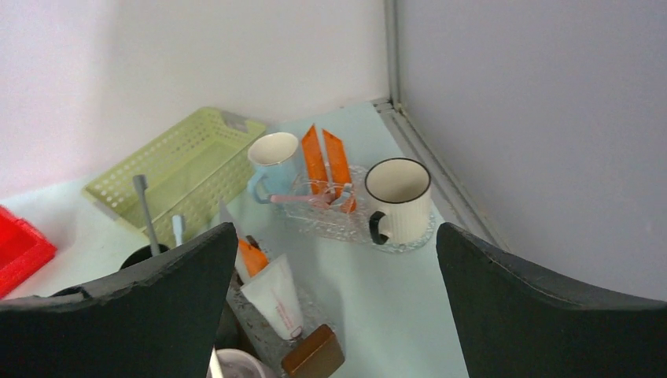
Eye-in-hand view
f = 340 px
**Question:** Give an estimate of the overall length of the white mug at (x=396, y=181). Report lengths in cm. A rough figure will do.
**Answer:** 12cm.

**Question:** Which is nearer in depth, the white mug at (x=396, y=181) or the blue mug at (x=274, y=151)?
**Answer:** The white mug.

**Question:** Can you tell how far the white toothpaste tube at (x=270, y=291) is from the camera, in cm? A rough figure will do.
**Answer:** 31cm.

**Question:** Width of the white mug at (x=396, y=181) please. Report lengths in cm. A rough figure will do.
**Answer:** 8cm.

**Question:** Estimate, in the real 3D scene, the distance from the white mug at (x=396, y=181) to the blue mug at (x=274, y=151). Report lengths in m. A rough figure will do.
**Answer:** 0.20m.

